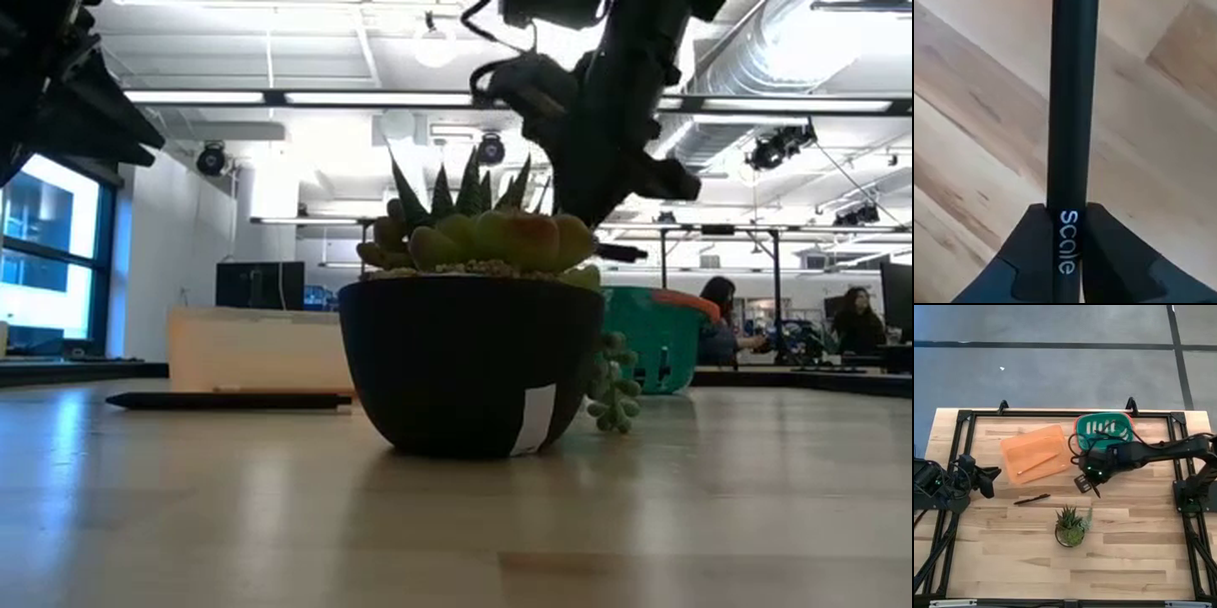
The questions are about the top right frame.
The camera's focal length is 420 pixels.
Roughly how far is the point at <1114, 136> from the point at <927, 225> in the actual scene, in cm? Around 12.1 centimetres.
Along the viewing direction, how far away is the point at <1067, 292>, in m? Around 0.096 metres.
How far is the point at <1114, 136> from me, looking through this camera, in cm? Around 21.9 centimetres.
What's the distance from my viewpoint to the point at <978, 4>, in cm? Around 22.4 centimetres.
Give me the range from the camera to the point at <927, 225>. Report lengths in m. Around 0.239 metres.
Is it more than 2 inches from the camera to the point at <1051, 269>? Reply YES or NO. YES.
